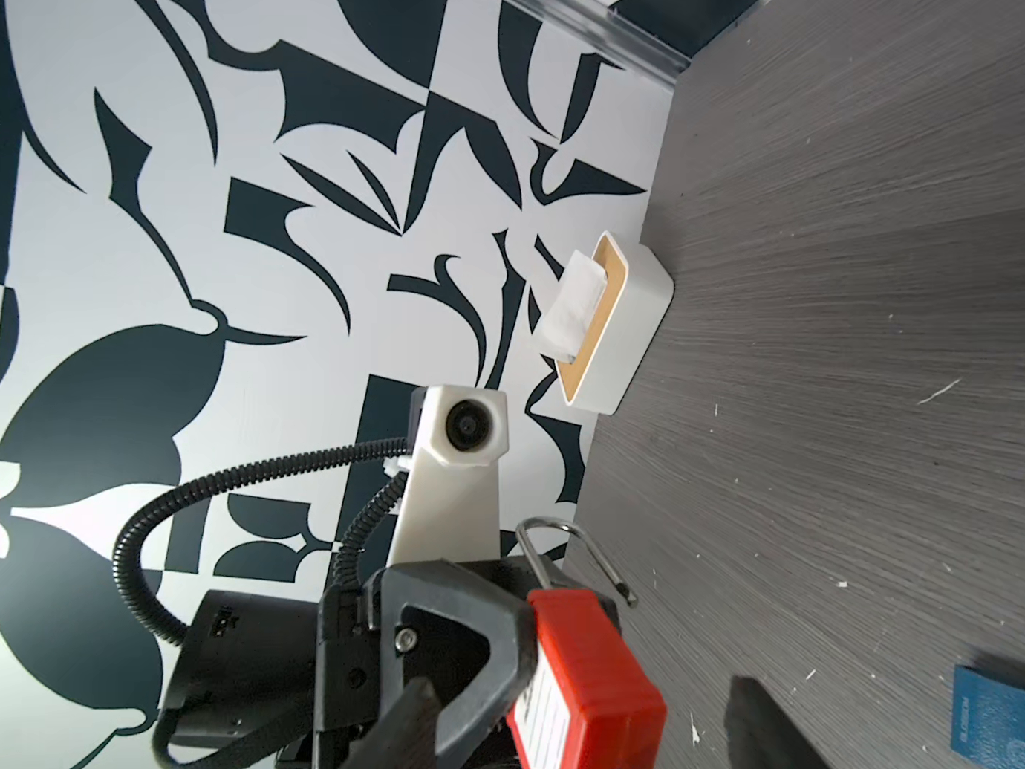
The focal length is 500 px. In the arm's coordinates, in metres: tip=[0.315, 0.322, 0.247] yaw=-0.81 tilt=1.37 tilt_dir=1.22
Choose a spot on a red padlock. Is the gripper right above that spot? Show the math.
Red padlock: at (588, 715)
Spot straight below the gripper: (615, 707)
Error right in the image ≈ -0.004 m
Error up in the image ≈ -0.001 m
Image right, in the arm's axes = (cos(yaw), sin(yaw)) = (cos(-0.81), sin(-0.81)) = (0.689, -0.724)
Image up, in the arm's axes = (-sin(yaw), cos(yaw)) = (0.724, 0.689)
Move = error right × image right + error up × image up = -0.004 × (0.689, -0.724) + (-0.001) × (0.724, 0.689) = (-0.003, 0.002) m
Goal = tip + move = (0.315, 0.322) + (-0.003, 0.002) = (0.312, 0.324) m
Distance to move = √((-0.003)² + 0.002²) = 0.004 m
Lined up (within 0.02 m)? 0.004 < 0.02, so yes
